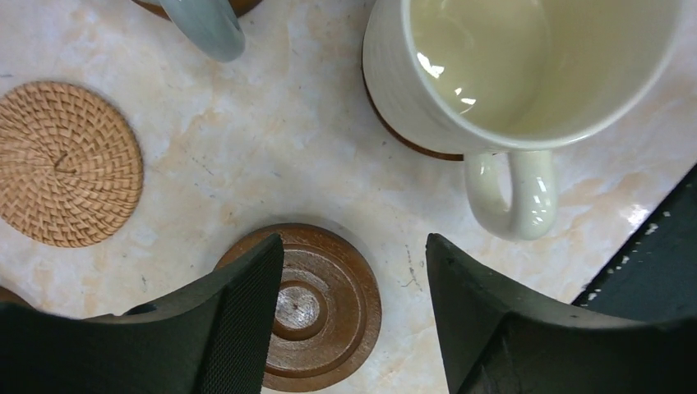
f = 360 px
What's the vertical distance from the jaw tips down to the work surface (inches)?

3

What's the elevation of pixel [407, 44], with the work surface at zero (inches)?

4

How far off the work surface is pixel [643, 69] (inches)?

4

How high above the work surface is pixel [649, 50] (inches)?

3

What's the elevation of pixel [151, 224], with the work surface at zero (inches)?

0

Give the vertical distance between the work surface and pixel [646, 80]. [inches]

4

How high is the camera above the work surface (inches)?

8

